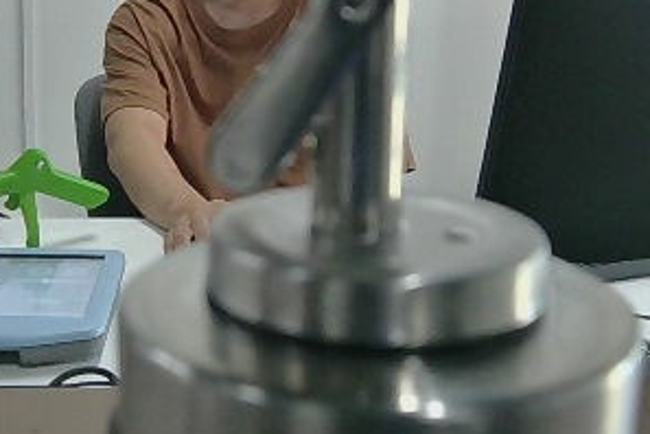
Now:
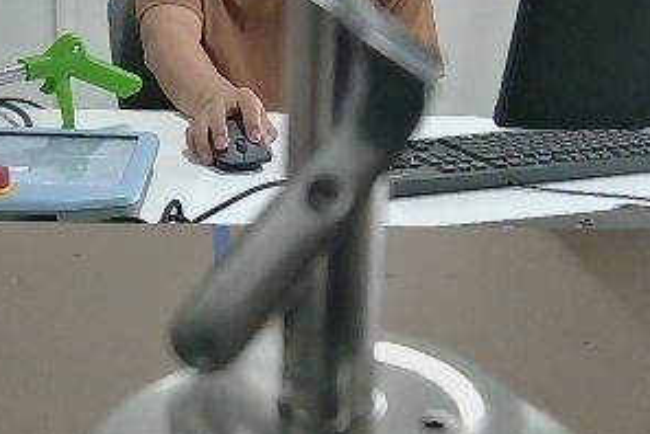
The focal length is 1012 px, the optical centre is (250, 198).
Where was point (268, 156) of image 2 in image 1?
hidden
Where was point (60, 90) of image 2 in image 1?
[24, 206]
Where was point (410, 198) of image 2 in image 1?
hidden
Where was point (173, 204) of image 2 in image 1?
hidden
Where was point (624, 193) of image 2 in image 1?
hidden
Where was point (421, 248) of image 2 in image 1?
hidden
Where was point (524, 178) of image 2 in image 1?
hidden
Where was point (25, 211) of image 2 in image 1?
out of view
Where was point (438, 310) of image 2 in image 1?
out of view
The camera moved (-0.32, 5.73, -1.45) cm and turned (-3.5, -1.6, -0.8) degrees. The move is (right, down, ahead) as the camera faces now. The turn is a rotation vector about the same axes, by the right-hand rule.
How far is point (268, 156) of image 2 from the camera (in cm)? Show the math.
Same point in image 1: hidden, so can't triangulate
Depth by eye ≈ 109.4 cm
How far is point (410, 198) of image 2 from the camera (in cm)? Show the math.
Same point in image 1: hidden, so can't triangulate
Depth by eye ≈ 101.4 cm
